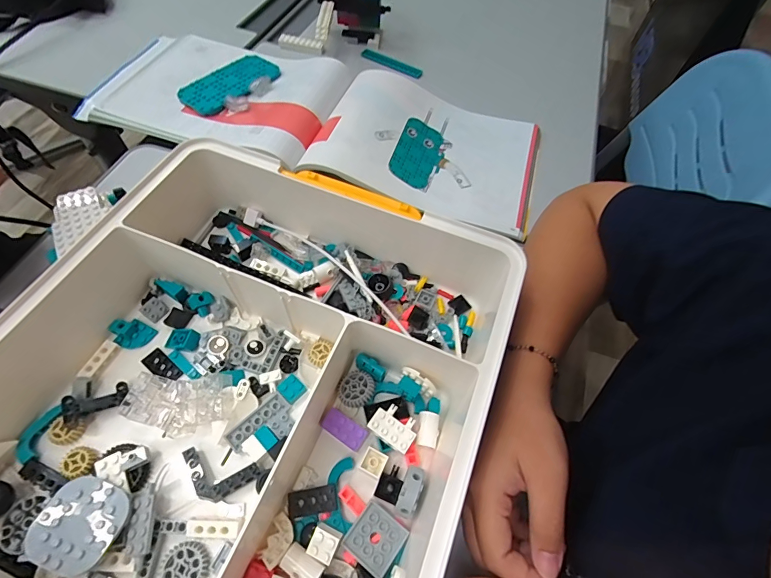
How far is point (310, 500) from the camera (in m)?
0.259
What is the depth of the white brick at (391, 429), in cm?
27.9
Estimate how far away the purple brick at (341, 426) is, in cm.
28.3
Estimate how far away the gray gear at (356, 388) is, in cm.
29.8
